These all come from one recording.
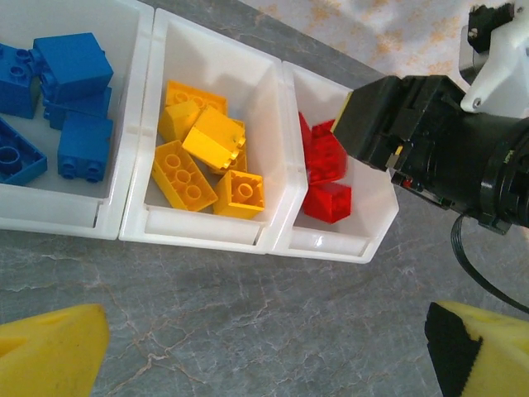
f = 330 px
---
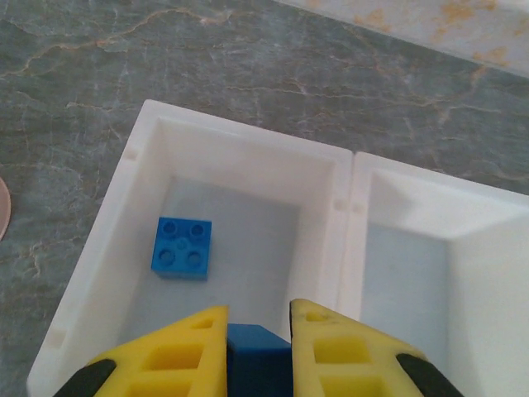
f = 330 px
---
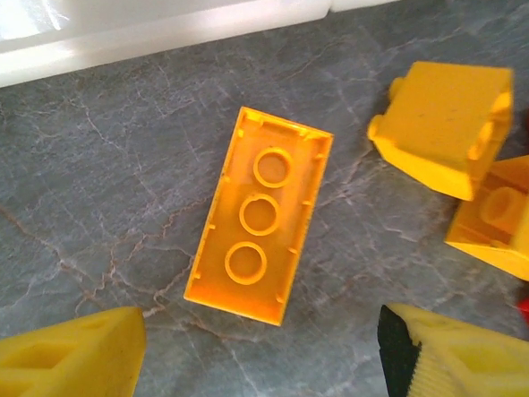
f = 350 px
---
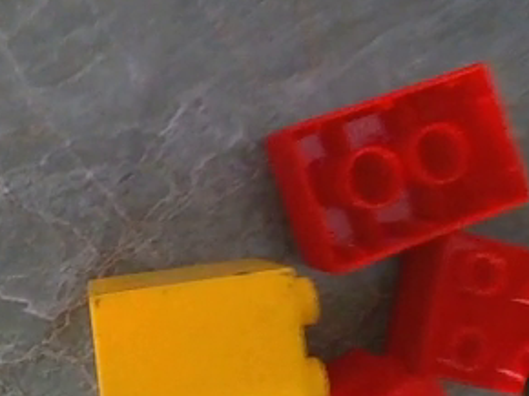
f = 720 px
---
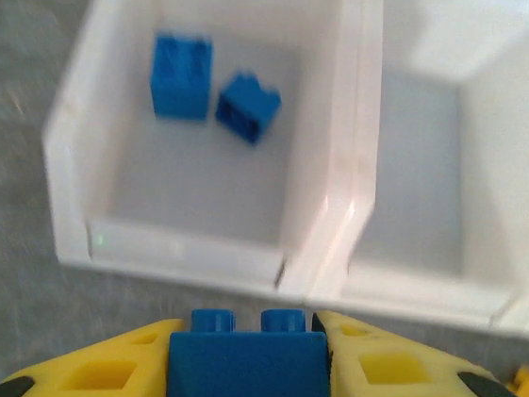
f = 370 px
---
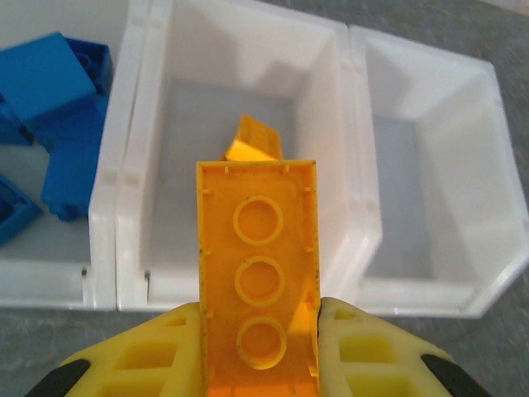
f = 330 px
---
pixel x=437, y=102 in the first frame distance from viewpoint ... 19.0 cm
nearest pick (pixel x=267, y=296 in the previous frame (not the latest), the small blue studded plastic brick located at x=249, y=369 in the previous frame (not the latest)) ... the small blue studded plastic brick located at x=249, y=369 in the previous frame (not the latest)
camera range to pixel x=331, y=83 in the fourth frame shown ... 17.3 cm
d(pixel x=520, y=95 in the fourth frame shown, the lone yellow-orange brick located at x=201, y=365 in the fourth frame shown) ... 10.9 cm
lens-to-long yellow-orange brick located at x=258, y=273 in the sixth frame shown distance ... 8.3 cm
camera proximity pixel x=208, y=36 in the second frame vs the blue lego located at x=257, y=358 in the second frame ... the blue lego located at x=257, y=358 in the second frame
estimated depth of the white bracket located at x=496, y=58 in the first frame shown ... 19.1 cm
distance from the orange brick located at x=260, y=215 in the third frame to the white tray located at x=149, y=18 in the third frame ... 6.5 cm
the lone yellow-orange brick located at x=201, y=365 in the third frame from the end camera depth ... 13.3 cm
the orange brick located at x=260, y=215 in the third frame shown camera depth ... 11.5 cm
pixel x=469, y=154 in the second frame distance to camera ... 29.6 cm
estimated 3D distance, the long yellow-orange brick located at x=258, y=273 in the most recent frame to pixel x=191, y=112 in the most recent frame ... 19.1 cm
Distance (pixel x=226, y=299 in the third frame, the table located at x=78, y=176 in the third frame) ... 6.7 cm
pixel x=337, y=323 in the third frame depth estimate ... 12.6 cm
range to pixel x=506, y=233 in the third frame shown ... 10.9 cm
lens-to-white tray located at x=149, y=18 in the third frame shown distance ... 9.1 cm
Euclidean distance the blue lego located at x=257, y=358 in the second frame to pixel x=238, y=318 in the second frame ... 14.0 cm
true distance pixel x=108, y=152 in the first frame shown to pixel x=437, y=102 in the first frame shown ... 23.3 cm
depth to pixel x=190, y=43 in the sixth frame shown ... 21.7 cm
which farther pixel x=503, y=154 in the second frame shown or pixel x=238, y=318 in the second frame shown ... pixel x=503, y=154 in the second frame shown
